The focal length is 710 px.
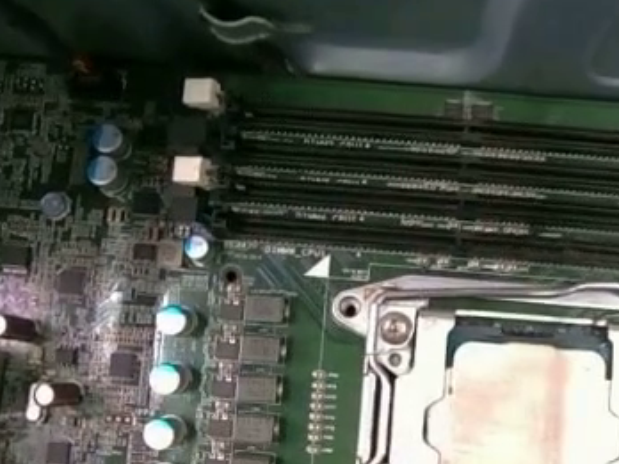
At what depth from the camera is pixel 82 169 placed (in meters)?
0.204

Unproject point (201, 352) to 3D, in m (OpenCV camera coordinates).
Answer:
(-0.028, 0.032, 0.189)

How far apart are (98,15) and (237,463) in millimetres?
116

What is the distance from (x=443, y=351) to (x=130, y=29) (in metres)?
0.114

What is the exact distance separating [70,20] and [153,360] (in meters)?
0.087

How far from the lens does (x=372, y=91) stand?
19.9 cm

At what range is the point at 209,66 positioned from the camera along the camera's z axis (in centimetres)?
20.6

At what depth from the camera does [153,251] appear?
196 mm

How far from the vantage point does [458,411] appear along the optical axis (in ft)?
0.563

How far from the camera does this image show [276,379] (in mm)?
180

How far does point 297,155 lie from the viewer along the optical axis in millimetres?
193

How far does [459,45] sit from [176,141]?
77 mm

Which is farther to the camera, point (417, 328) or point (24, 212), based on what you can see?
point (24, 212)

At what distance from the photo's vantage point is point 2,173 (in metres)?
0.206

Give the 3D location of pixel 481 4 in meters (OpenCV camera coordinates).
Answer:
(0.039, -0.051, 0.162)

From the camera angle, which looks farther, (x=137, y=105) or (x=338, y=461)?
(x=137, y=105)

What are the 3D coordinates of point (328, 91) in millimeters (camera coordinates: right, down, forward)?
(6, -38, 201)

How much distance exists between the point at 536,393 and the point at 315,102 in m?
0.098

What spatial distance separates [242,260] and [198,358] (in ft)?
0.094

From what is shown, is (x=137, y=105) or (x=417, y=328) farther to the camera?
(x=137, y=105)

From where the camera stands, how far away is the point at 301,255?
0.629 feet
